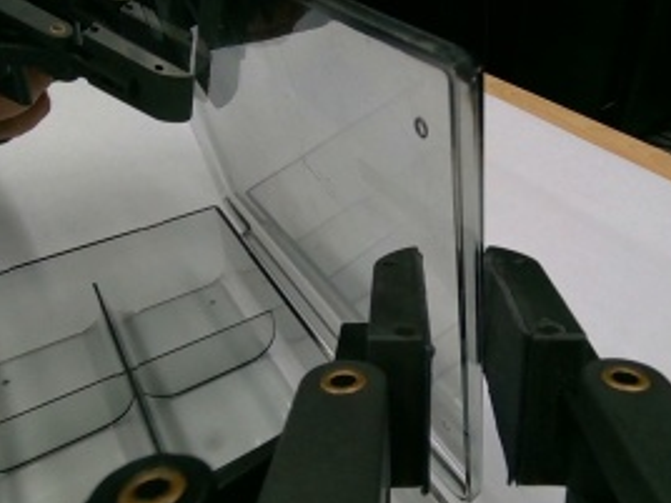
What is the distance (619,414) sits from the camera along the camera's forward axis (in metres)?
0.060

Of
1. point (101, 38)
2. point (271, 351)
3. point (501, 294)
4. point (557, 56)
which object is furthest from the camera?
point (557, 56)

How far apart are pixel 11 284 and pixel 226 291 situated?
0.089 meters

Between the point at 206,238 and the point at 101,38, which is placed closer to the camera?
the point at 101,38

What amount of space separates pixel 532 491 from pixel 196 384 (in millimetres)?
142

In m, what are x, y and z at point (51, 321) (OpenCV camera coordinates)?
(-0.124, 0.031, 0.258)

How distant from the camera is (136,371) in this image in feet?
0.721

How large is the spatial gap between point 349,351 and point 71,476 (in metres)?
0.172

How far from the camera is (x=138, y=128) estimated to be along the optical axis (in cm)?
43.4

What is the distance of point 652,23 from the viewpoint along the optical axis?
1.218m

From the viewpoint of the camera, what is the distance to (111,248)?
250 millimetres

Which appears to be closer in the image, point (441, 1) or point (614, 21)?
point (614, 21)

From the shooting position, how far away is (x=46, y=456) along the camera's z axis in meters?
0.217

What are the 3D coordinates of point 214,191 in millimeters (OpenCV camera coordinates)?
(-76, -39, 362)

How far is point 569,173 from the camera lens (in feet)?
1.185

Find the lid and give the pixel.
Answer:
(341, 143)

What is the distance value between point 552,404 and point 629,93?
153.6 cm

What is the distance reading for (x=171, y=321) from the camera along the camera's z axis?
0.888 ft
